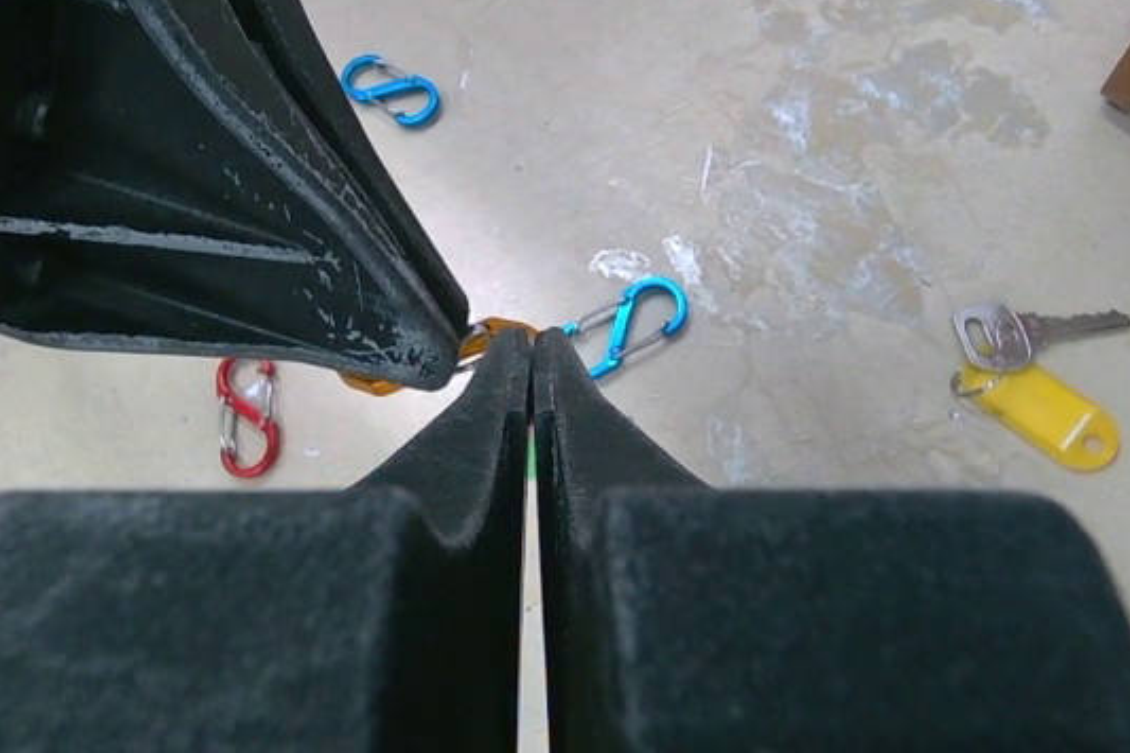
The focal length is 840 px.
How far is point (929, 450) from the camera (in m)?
0.264
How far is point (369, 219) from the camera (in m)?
0.141
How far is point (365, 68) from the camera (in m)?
0.377
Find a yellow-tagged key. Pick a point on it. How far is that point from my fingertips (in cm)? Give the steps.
Where the fingertips would meet: at (531, 343), depth ~ 15.0 cm
Yellow-tagged key: at (1071, 429), depth ~ 25.5 cm
Ahead = object depth - fingertip depth = 25.5 - 15.0 = 10.5 cm
Right of the fingertips ~ 16.7 cm
Down from the fingertips ~ 3.8 cm
Total distance = sqrt(ahead**2 + right**2 + down**2) = sqrt(10.5**2 + 16.7**2 + 3.8**2) = 20.1 cm
